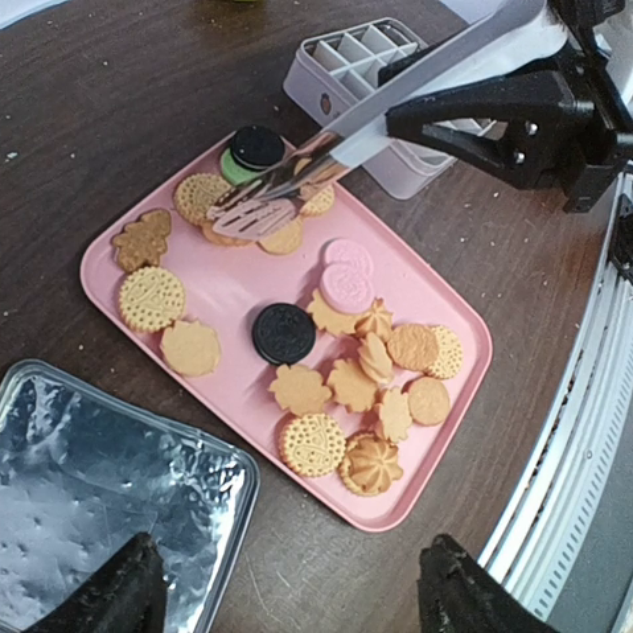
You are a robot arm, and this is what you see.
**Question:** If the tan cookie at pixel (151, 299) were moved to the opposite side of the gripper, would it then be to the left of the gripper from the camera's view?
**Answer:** No

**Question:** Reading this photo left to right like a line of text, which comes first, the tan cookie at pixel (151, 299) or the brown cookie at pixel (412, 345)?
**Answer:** The tan cookie

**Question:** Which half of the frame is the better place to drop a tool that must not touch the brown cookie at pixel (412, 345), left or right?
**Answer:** Left

